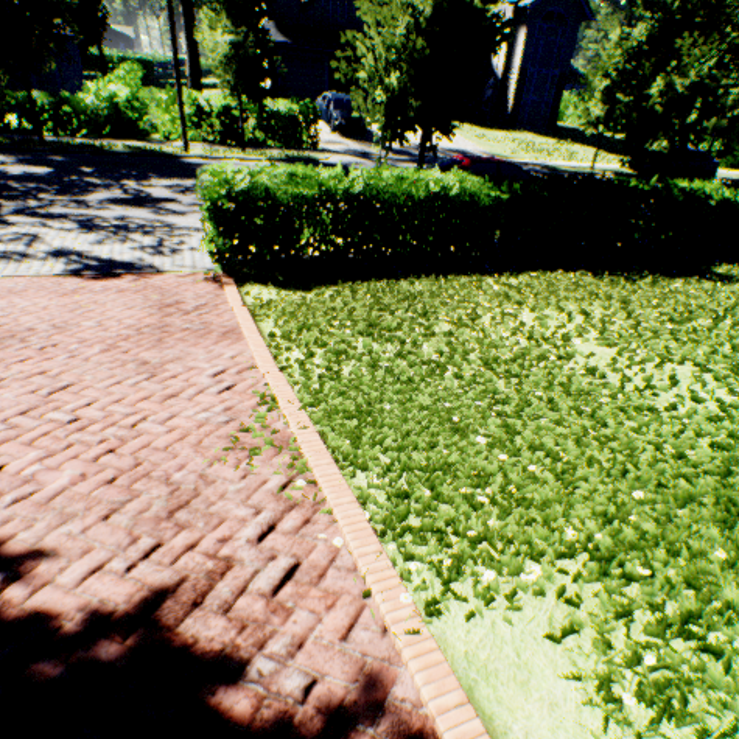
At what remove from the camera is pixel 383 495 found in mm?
3635

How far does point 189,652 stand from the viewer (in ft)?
8.07

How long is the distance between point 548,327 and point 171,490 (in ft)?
17.7

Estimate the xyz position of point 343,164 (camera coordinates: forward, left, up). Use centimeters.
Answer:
(2161, 106, 860)

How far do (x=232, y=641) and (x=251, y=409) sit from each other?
8.12 feet

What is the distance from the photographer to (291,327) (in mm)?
7051

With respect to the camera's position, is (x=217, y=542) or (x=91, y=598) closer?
(x=91, y=598)

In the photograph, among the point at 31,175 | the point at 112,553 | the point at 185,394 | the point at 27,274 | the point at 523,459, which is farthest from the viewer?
the point at 31,175

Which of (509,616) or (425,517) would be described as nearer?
(509,616)

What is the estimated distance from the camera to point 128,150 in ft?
64.1

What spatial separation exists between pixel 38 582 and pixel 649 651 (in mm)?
3325

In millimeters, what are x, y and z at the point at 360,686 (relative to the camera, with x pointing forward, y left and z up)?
(2310, 42, -1526)

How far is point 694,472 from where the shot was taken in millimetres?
3667

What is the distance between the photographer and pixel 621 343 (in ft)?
21.6

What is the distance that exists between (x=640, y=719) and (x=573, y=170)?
28086 millimetres

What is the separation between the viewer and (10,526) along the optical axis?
3.24 m

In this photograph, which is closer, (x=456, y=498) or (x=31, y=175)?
(x=456, y=498)

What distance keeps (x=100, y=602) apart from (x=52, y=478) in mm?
1382

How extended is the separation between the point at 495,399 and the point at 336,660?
10.2 feet

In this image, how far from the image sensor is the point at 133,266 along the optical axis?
9.49 meters

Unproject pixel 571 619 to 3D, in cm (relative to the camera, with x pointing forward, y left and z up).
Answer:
(252, -107, -133)

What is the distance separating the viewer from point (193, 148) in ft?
69.4

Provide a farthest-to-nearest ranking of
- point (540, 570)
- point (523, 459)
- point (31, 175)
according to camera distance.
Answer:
point (31, 175) > point (523, 459) > point (540, 570)
